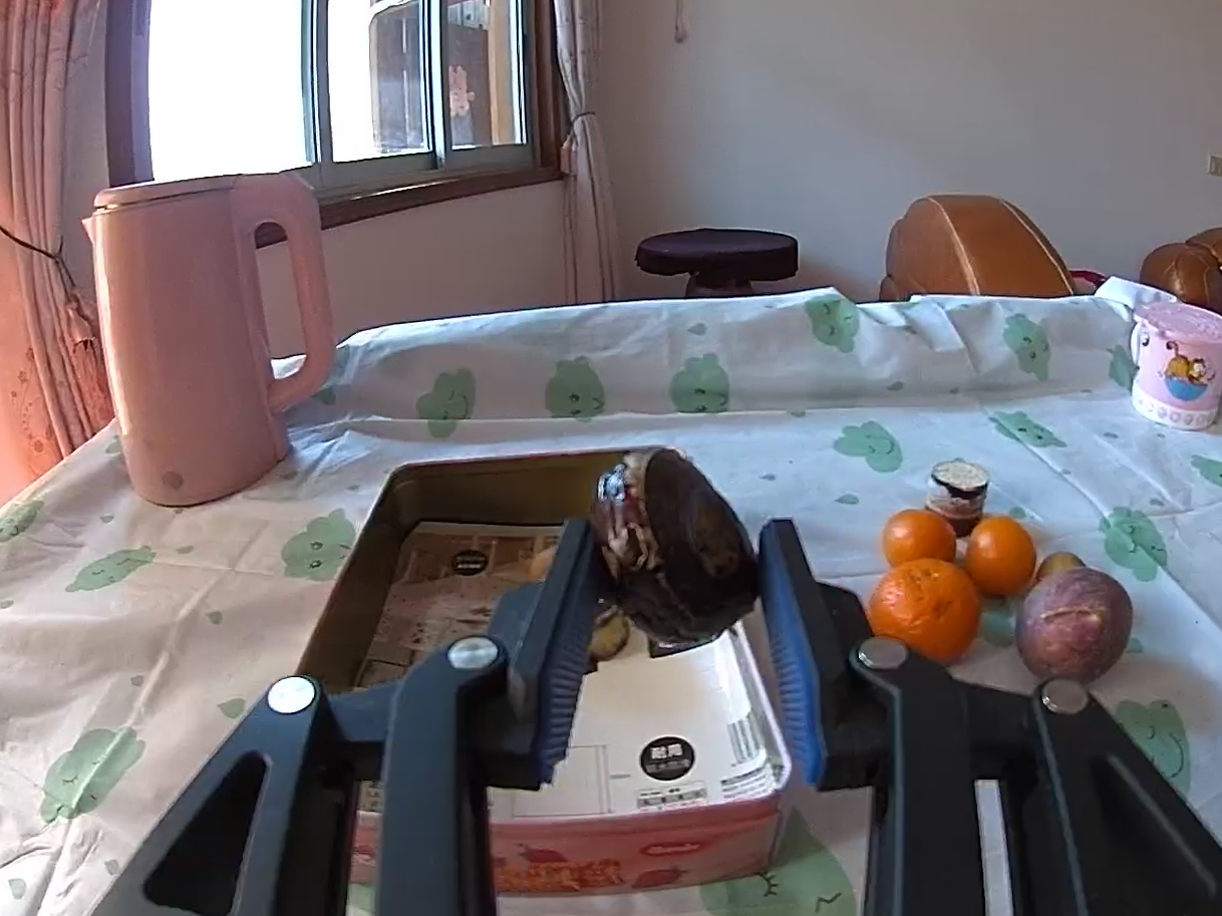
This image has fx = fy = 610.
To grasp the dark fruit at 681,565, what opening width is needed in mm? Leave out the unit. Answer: 38
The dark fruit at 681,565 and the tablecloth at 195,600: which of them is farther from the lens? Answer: tablecloth
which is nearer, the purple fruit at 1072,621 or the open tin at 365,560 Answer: purple fruit
